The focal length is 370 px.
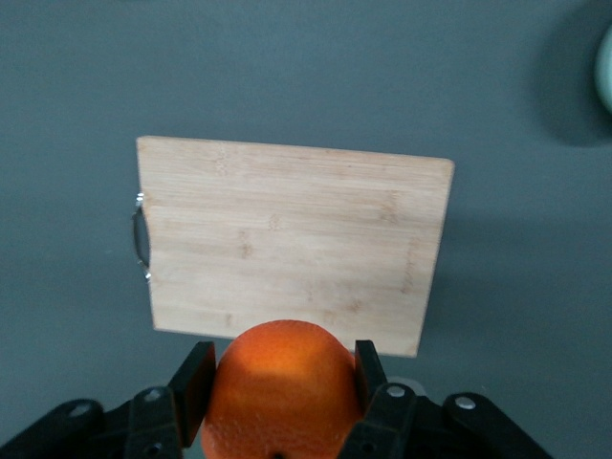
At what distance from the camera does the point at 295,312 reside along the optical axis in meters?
0.45

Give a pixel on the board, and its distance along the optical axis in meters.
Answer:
[292,244], 0.415 meters

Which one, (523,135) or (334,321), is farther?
(334,321)

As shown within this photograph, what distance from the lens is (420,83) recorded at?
36.2cm

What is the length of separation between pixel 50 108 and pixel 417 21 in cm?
39.1

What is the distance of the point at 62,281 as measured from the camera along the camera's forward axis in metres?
0.47

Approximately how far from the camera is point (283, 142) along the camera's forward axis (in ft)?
1.28

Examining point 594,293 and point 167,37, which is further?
point 594,293

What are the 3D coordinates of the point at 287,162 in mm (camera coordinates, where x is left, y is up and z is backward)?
(22, 74, -386)

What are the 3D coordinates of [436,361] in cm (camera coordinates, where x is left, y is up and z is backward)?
(-16.1, -16.2, -46.5)

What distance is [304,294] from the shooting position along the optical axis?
17.15 inches

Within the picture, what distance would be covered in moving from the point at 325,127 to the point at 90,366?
454 millimetres

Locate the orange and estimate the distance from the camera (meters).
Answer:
(280, 390), 0.133 meters

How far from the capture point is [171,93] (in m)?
0.38

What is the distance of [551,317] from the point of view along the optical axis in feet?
1.42

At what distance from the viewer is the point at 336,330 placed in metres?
0.45

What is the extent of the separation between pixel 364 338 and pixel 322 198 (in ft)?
0.59

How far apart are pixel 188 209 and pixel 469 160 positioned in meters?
0.30

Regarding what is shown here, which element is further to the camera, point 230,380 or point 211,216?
point 211,216
